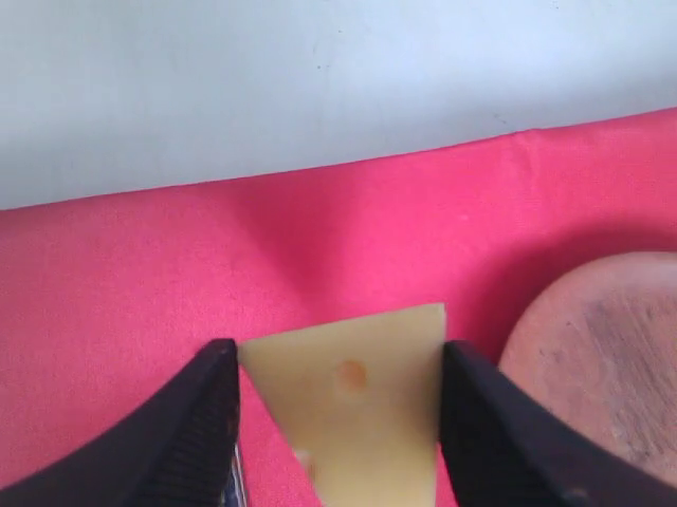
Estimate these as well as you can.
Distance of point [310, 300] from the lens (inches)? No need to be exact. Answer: 8 in or so.
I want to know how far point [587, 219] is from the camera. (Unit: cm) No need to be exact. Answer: Point [587, 219] sits about 21 cm away.
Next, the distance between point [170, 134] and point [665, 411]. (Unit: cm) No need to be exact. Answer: It comes to 22 cm.
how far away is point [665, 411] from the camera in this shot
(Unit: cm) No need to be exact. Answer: Somewhere near 19 cm.
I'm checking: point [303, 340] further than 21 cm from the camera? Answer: no
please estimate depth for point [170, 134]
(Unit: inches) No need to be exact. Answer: I'd say 9 in.
